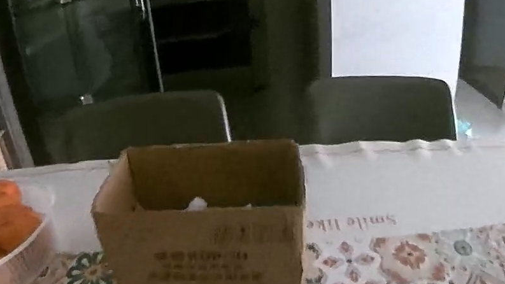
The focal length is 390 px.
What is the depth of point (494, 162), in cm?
70.3
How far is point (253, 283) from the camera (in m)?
0.450
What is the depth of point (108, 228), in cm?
41.7
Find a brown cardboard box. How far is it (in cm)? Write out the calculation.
Pixel: (206, 248)
Edges: (94, 223), (303, 223)
Apparent span = 303 − 94 = 209 px
Actual span ≈ 22.7 cm
Depth = focal length × actual span ÷ apparent span = 390 × 22.7 ÷ 209 = 42.4 cm
